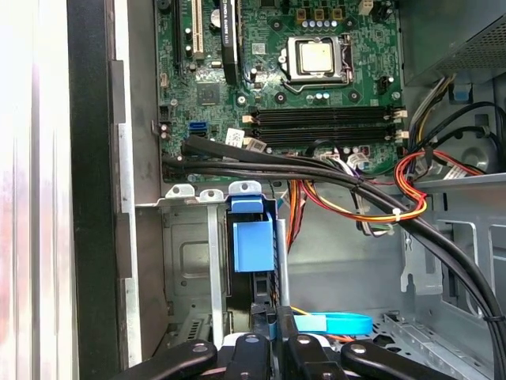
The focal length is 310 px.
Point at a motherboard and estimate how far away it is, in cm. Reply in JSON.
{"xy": [264, 75], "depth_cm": 31.4}
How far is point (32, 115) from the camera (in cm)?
31.9
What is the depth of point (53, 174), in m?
0.32
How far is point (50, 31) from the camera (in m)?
0.32
